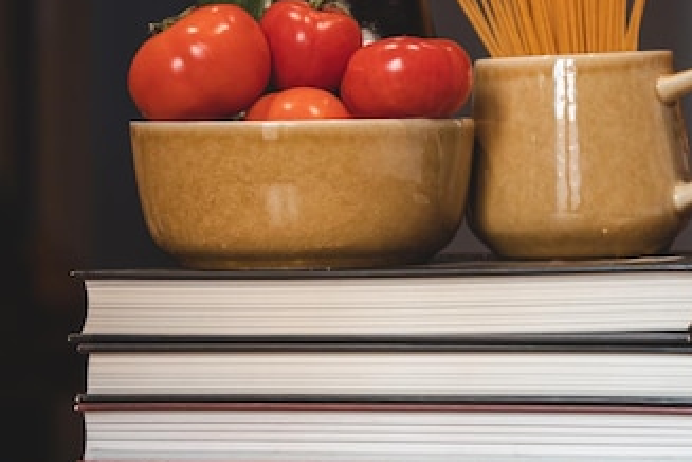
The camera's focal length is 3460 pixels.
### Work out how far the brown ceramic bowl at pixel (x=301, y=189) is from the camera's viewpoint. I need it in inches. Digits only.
57.4

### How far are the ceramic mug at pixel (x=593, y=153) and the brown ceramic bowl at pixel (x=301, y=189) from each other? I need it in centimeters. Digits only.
13.2

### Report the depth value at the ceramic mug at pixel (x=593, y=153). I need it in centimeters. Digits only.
150.0

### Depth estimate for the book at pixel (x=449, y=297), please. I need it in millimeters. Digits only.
1432

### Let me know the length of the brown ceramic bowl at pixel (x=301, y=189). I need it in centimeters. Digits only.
13.8

